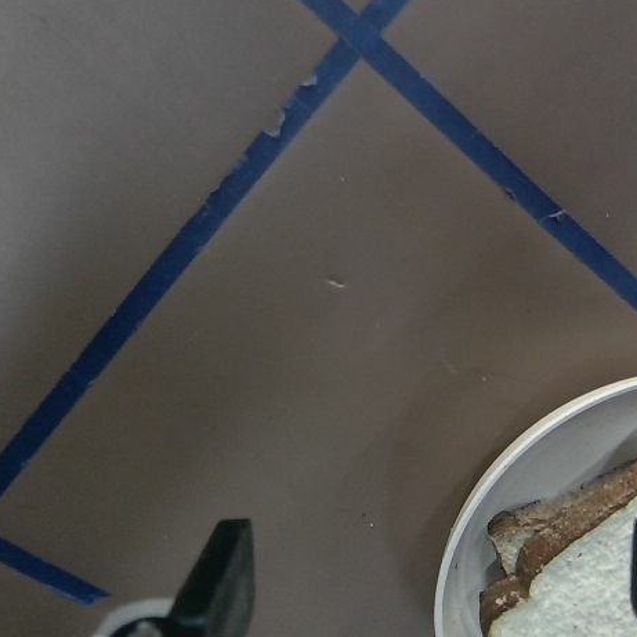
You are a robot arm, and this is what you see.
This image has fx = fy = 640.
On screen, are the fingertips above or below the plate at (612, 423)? below
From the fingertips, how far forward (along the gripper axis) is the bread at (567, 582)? 3.7 inches
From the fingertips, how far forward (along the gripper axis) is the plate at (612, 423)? 4.7 inches
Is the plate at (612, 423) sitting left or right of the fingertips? right
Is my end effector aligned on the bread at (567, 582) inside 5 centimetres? no
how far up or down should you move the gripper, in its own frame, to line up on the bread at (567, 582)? 2.6 inches down
